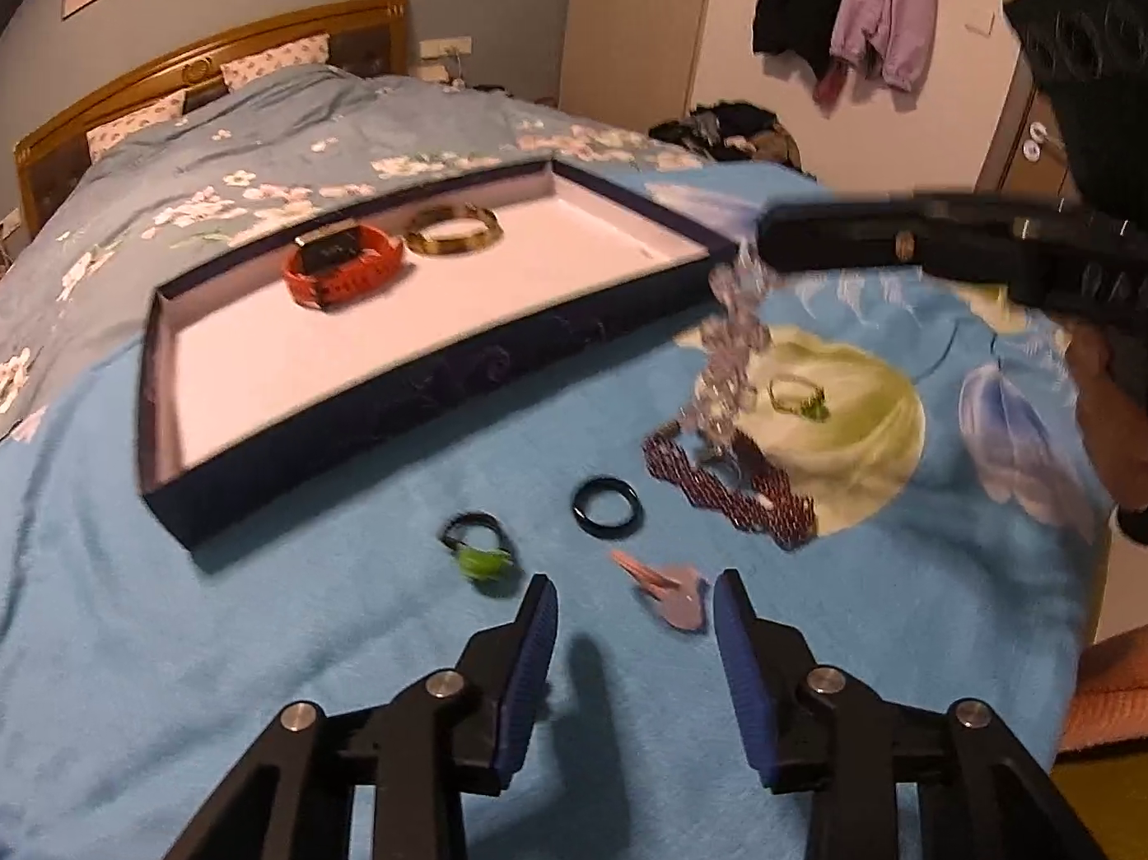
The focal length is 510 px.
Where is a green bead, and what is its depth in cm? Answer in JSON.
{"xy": [480, 566], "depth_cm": 13.8}
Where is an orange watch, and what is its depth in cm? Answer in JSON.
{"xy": [371, 266], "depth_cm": 22.8}
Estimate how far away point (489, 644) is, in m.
0.090
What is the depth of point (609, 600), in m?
0.147
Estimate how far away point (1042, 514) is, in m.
0.191
